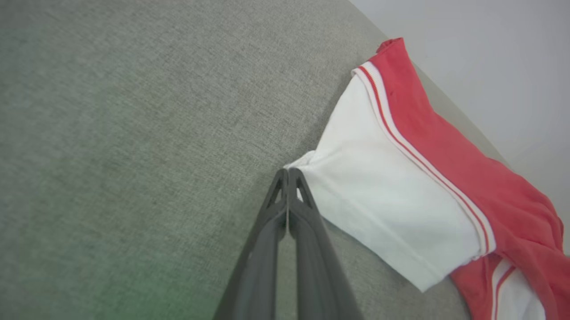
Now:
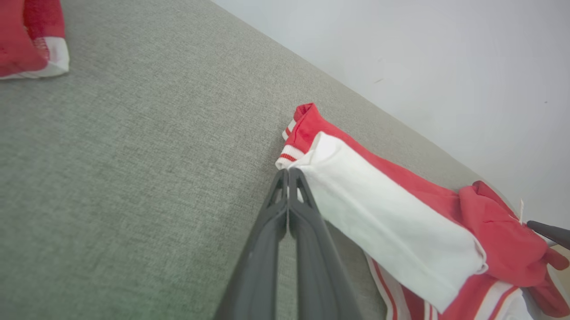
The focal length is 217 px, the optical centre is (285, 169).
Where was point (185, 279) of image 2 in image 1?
[294, 152]
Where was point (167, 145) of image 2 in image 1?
[277, 52]
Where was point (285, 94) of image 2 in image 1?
[360, 39]
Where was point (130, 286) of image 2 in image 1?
[258, 145]
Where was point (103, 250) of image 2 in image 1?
[239, 114]
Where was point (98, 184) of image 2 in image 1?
[233, 66]
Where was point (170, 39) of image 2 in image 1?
out of view
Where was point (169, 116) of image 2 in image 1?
[277, 31]
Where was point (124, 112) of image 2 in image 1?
[245, 18]
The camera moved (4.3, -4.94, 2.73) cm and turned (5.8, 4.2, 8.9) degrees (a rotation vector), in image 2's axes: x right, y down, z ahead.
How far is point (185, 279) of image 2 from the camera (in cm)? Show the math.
Same point in image 1: (294, 152)
Lens distortion: small
Without the rotation = (294, 152) rotated by (-5.8, -4.2, -8.9) degrees = (277, 174)
Shift in y = 174 − 279 = -105 px
Pixels from centre = 174 − 169 = 5 px
Depth = (focal length × move down − pixels from centre × move ahead) / shift = (217 × (-4.94) − 5 × 2.73) / (-105) = (-1071.98 − 13.65) / (-105) = -1085.63 / (-105) = 10.3 cm
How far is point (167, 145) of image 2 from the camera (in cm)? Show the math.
Same point in image 1: (277, 52)
Lens distortion: small
Without the rotation = (277, 52) rotated by (-5.8, -4.2, -8.9) degrees = (246, 82)
Shift in x = 246 − 167 = 79 px
Pixels from centre = 246 − 285 = -39 px
Depth = (focal length × move right − pixels from centre × move ahead) / shift = (217 × 4.3 − (-39) × 2.73) / 79 = (933.1 − (-106.47)) / 79 = 1039.57 / 79 = 13.2 cm
